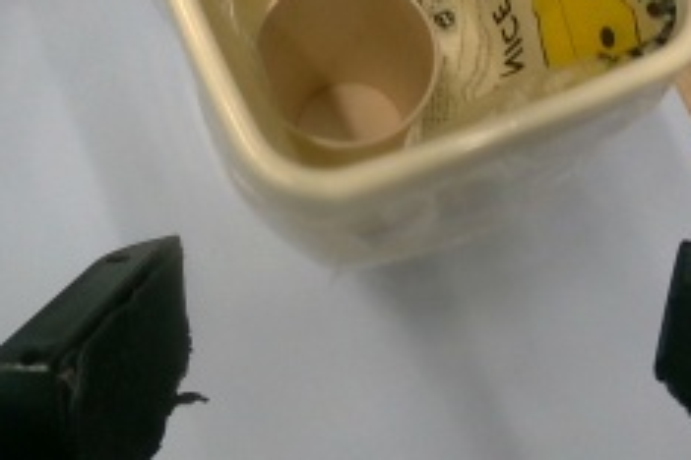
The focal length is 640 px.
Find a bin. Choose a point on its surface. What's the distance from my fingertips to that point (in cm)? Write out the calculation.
Where the fingertips would meet: pixel (410, 284), depth ~ 11.2 cm
Bin: pixel (444, 184), depth ~ 19.5 cm
Forward = object depth - fingertip depth = 19.5 - 11.2 = 8.3 cm
Right of the fingertips ~ 1.7 cm
Down from the fingertips ~ -2.6 cm
Total distance = sqrt(forward**2 + right**2 + down**2) = sqrt(8.3**2 + 1.7**2 + (-2.6)**2) = 8.9 cm
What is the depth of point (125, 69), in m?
0.325
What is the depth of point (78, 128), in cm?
31.7
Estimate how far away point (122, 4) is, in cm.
33.0
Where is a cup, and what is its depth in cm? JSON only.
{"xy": [349, 63], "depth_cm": 30.5}
